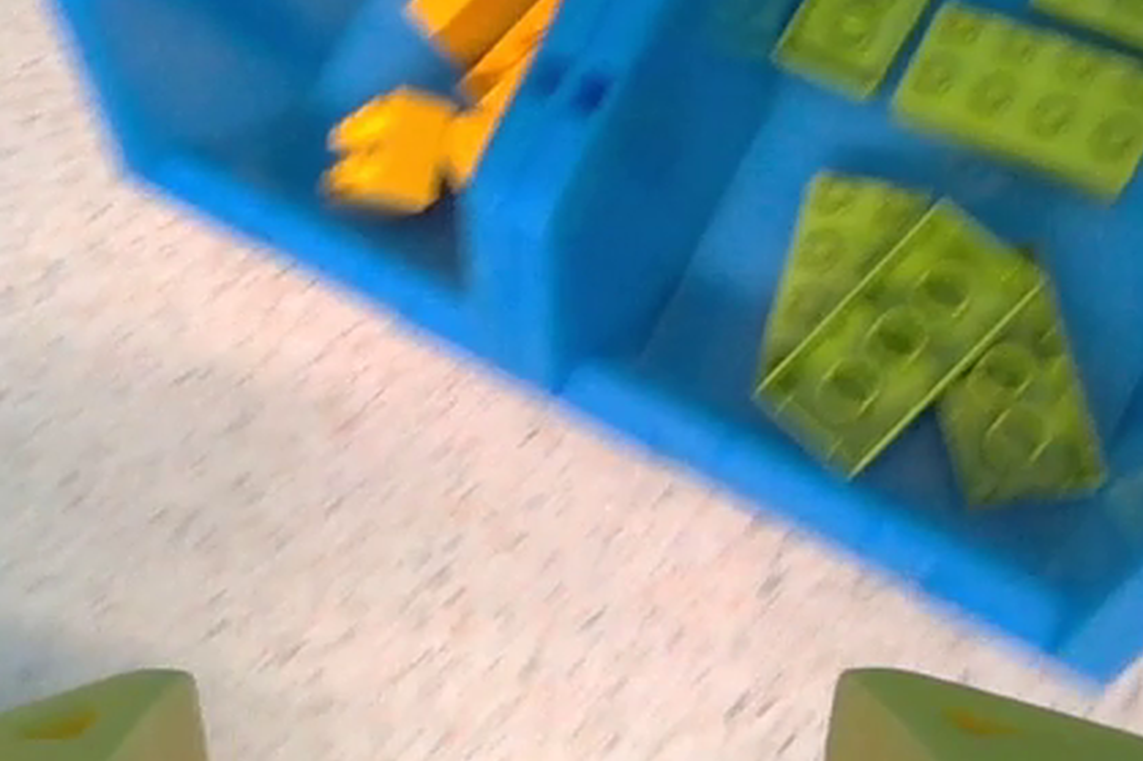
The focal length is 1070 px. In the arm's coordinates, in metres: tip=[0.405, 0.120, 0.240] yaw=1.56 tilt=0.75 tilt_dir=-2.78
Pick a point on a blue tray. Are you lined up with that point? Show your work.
Blue tray: pixel (522, 342)
Spot straight below the gripper: (772, 612)
Offset right in the image ≈ -0.050 m
Offset up in the image ≈ 0.068 m
Image right, in the arm's axes = (cos(yaw), sin(yaw)) = (cos(1.56), sin(1.56)) = (0.011, 1.000)
Image up, in the arm's axes = (-sin(yaw), cos(yaw)) = (-1.000, 0.011)
Move = offset right × image right + offset up × image up = -0.050 × (0.011, 1.000) + 0.068 × (-1.000, 0.011) = (-0.069, -0.049) m
New position = tip + move = (0.405, 0.120) + (-0.069, -0.049) = (0.336, 0.071) m
Length of the move = √((-0.069)² + (-0.049)²) = 0.085 m
Lined up (within 0.02 m)? 0.085 ≥ 0.02, so no
